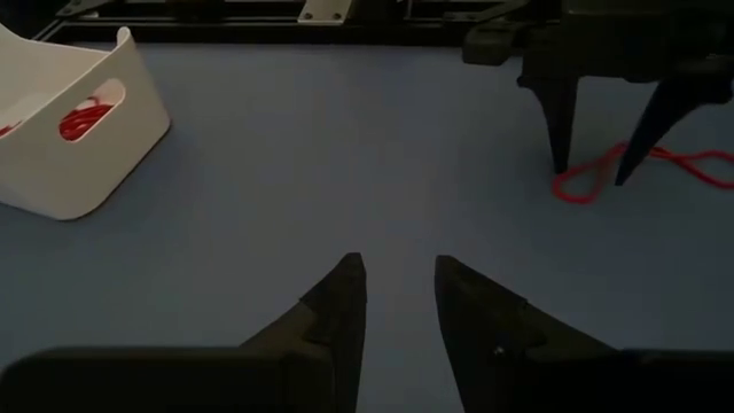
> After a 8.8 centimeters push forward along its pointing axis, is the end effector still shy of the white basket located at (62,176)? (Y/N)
Y
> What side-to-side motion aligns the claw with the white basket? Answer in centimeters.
Left by 21.5 centimeters
